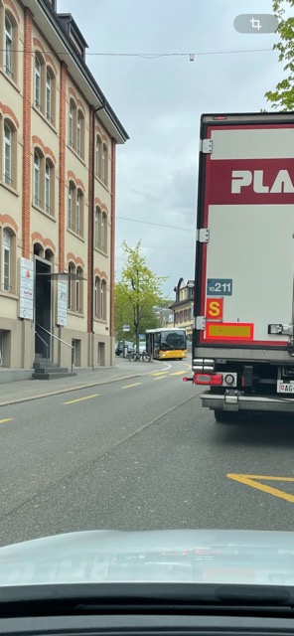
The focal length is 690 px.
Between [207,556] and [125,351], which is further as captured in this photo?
[125,351]

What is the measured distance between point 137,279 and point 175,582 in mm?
54647

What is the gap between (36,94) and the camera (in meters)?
24.5

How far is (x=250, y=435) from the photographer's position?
9.51 meters

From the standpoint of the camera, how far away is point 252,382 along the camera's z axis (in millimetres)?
8461

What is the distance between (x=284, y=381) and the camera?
27.6ft

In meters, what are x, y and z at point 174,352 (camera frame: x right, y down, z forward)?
(2.04, 2.56, 51.62)

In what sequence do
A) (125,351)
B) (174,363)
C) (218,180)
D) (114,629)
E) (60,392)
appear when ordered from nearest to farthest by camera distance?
(114,629), (218,180), (60,392), (174,363), (125,351)

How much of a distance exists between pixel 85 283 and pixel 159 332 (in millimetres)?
21299

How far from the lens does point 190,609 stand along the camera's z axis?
1769 millimetres

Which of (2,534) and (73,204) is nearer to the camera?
(2,534)

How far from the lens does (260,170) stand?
8.35 m

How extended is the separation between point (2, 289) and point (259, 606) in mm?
19695

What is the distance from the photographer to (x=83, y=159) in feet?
100

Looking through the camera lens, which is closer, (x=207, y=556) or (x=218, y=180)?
(x=207, y=556)

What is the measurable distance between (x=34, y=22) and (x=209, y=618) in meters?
24.7

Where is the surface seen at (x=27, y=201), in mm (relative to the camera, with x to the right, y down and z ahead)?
(-3996, -3897, 23031)

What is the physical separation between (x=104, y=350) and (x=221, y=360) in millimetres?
25807

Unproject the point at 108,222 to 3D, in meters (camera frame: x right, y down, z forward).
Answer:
(-1.95, -4.90, 35.25)

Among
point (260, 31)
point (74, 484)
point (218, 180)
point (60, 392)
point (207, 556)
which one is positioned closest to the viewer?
point (207, 556)

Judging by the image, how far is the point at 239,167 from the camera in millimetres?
8414

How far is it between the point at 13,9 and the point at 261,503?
66.4ft

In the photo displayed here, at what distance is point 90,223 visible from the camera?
3133cm
